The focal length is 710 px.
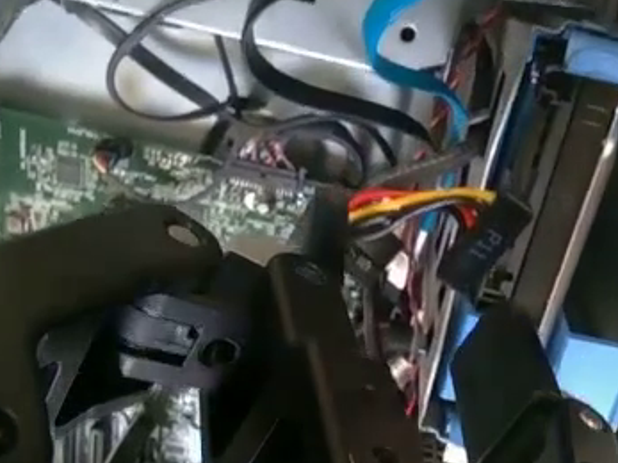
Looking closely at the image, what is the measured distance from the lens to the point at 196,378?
103 millimetres

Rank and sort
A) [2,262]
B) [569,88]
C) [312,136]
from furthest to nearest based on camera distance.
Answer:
[312,136], [569,88], [2,262]

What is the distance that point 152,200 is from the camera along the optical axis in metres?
0.336

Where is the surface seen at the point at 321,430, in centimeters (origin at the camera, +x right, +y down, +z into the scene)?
(0.1, 2.3, 7.9)

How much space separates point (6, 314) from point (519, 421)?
0.081m

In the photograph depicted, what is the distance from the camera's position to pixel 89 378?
0.316ft

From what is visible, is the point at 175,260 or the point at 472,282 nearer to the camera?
the point at 175,260

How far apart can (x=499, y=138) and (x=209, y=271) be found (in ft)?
0.319

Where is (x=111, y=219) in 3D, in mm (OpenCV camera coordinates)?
(-28, -1, 104)

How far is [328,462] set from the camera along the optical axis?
75 millimetres

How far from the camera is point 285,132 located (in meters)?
0.308

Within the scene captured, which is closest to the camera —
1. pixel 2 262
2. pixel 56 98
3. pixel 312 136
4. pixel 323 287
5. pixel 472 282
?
pixel 2 262

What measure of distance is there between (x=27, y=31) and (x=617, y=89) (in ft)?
0.868

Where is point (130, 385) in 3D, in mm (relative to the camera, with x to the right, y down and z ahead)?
(-24, 21, 99)

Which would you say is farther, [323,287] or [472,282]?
[472,282]

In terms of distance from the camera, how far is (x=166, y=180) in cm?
33.2

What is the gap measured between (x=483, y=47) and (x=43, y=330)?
6.50 inches

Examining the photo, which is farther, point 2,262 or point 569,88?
point 569,88

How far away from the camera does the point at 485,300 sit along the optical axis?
184 millimetres

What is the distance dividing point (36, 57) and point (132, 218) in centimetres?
26.0

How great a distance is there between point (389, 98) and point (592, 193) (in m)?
0.152

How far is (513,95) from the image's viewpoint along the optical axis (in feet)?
0.543

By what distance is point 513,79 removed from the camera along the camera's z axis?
0.547 ft
